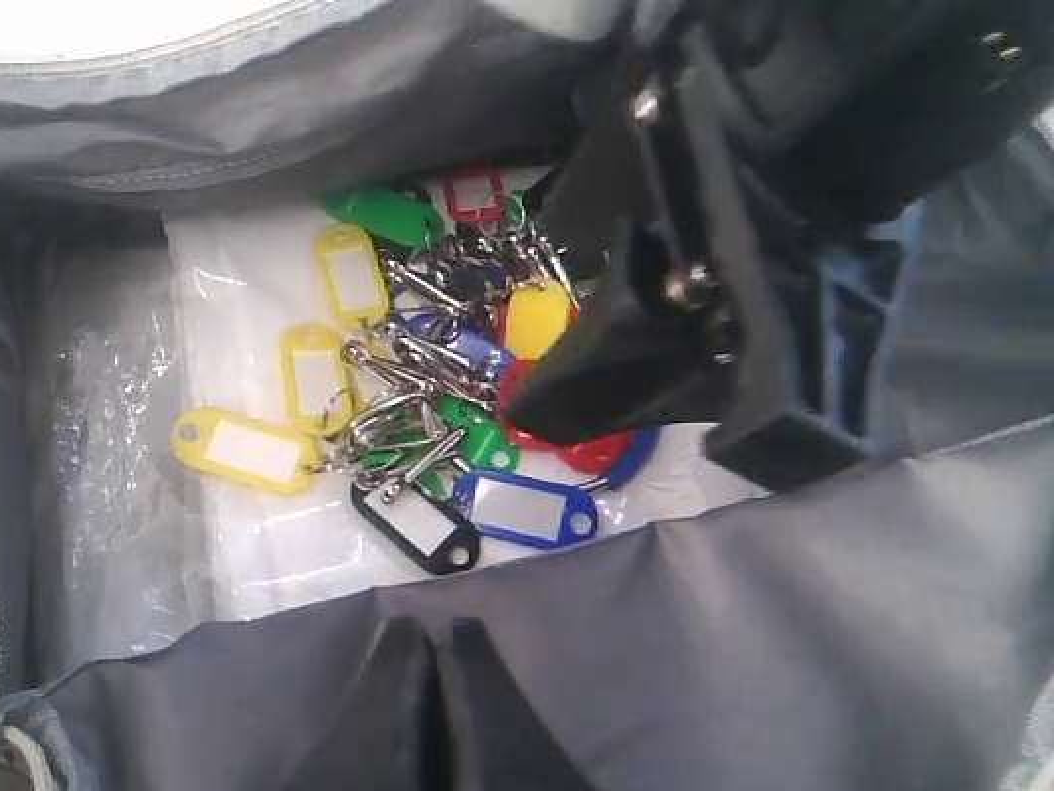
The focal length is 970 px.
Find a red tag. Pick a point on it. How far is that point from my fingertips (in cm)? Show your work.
Where the fingertips would meet: at (432, 689), depth ~ 12.0 cm
Red tag: at (475, 188), depth ~ 38.6 cm
Ahead = object depth - fingertip depth = 38.6 - 12.0 = 26.6 cm
Right of the fingertips ~ 2.1 cm
Down from the fingertips ~ -12.8 cm
Distance = sqrt(ahead**2 + right**2 + down**2) = sqrt(26.6**2 + 2.1**2 + (-12.8)**2) = 29.6 cm
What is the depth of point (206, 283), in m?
0.350
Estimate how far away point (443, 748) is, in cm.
8.9
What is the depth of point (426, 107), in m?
0.327
